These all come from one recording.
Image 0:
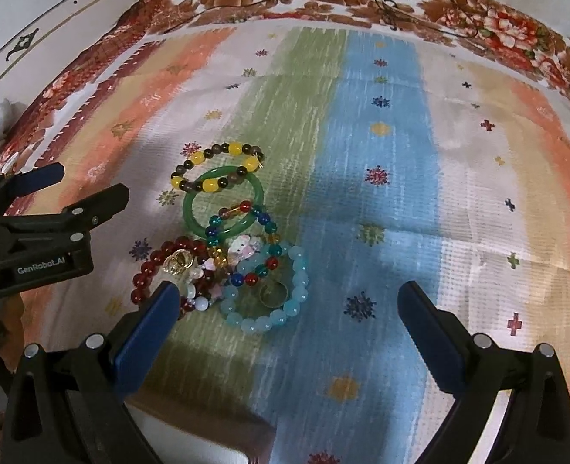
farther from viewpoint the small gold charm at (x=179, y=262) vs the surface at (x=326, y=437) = small gold charm at (x=179, y=262)
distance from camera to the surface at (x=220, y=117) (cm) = 28.6
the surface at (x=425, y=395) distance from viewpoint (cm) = 14.1
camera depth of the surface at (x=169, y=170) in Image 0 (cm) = 25.6
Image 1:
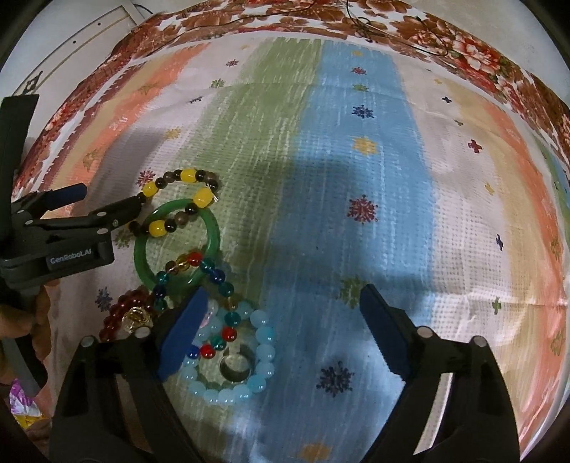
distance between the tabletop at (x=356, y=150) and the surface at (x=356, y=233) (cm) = 7.6
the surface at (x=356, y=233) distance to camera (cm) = 14.2
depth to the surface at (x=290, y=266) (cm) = 13.7
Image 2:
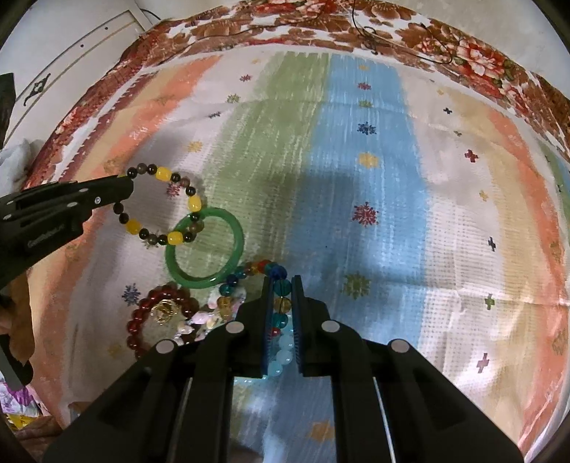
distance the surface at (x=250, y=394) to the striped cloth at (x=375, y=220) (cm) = 16.9
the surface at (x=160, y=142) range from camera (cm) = 24.8
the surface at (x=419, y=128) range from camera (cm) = 22.6
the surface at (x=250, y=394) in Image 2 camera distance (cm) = 13.2
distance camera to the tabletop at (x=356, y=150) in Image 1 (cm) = 16.9
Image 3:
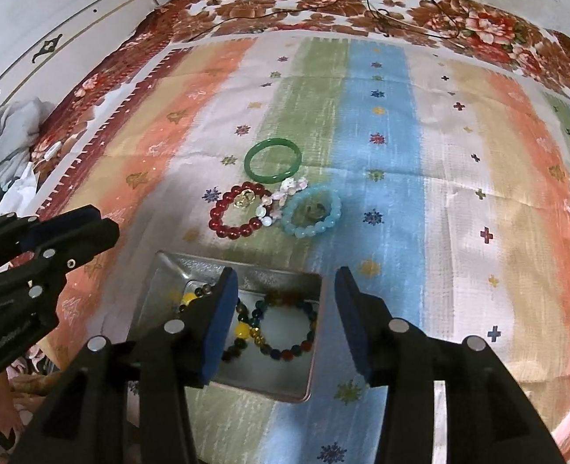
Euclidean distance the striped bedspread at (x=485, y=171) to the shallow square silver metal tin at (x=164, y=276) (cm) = 39.8
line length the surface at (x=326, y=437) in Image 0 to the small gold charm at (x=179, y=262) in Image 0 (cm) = 17.3
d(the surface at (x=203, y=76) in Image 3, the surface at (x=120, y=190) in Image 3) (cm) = 29.5
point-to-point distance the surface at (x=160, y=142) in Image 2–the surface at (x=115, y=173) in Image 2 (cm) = 7.8
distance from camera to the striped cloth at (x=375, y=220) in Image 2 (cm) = 17.7
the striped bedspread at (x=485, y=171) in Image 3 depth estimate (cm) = 28.3
